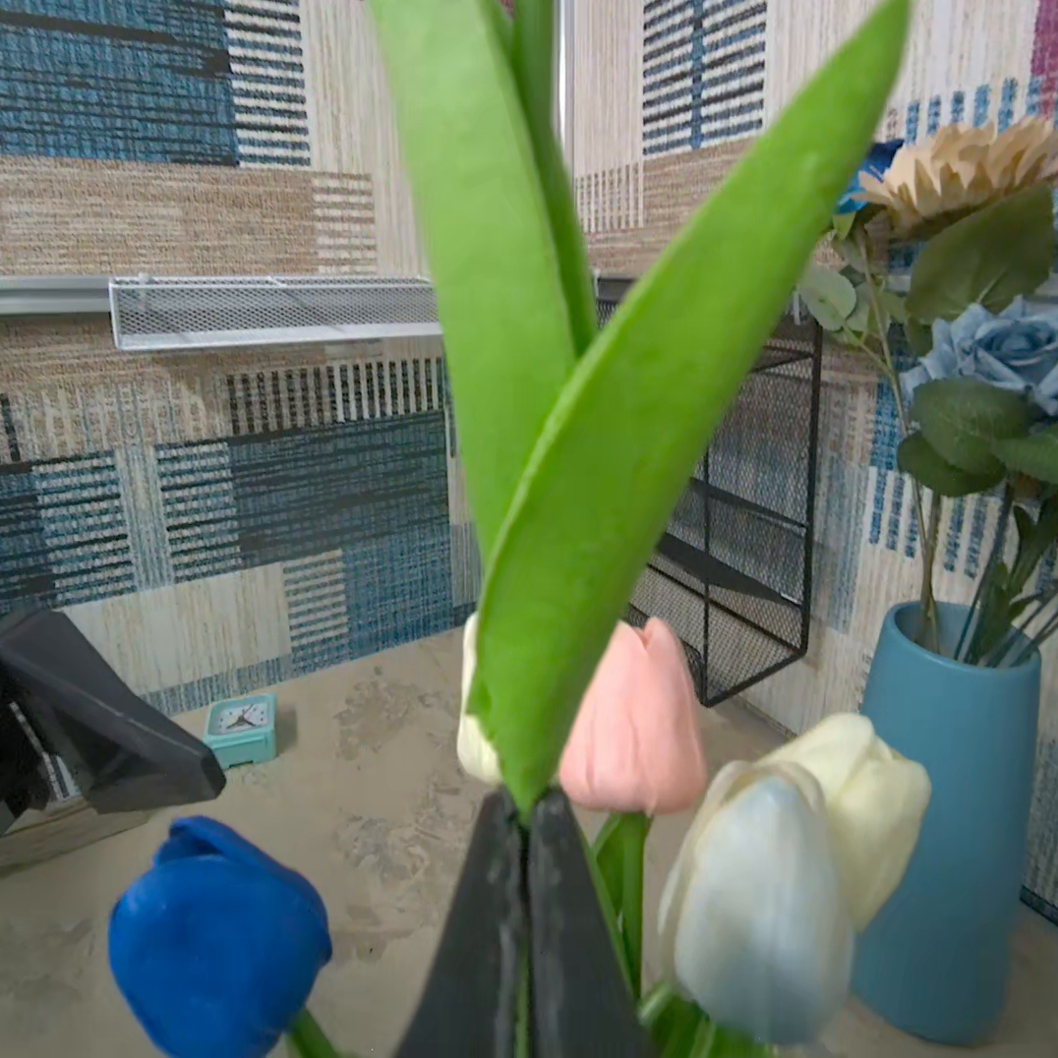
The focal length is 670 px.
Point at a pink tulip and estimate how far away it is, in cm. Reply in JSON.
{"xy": [634, 765], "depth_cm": 14.8}
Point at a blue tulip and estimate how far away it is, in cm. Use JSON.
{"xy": [221, 920], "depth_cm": 13.1}
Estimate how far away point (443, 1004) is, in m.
0.060
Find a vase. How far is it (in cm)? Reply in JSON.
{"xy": [956, 716], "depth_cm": 33.0}
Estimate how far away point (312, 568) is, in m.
0.787
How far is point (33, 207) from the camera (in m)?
0.588
